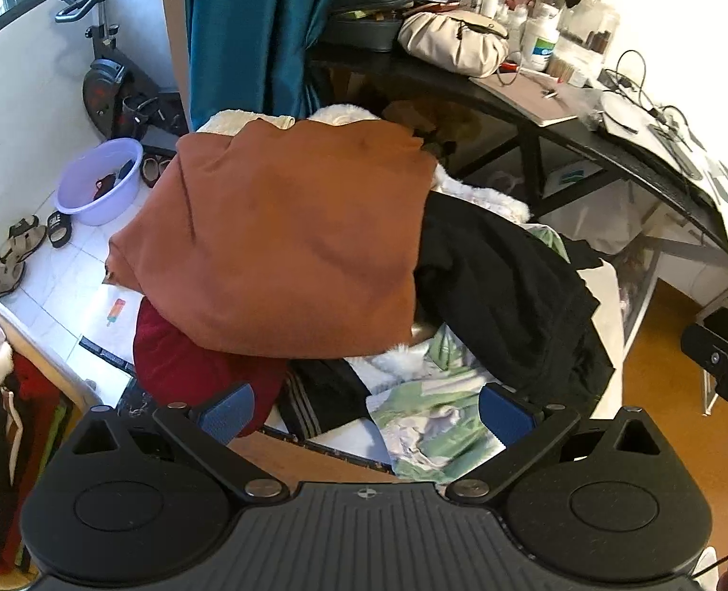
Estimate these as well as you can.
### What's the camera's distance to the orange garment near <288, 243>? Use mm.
Somewhere near 457 mm.

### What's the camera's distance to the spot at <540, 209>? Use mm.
Around 769 mm.

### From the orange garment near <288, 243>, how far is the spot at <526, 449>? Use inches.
Just about 16.5 in.

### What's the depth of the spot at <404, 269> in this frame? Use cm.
It's roughly 43.1 cm from the lens.

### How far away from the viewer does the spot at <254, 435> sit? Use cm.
Its depth is about 44.1 cm.

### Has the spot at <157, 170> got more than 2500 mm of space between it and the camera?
no

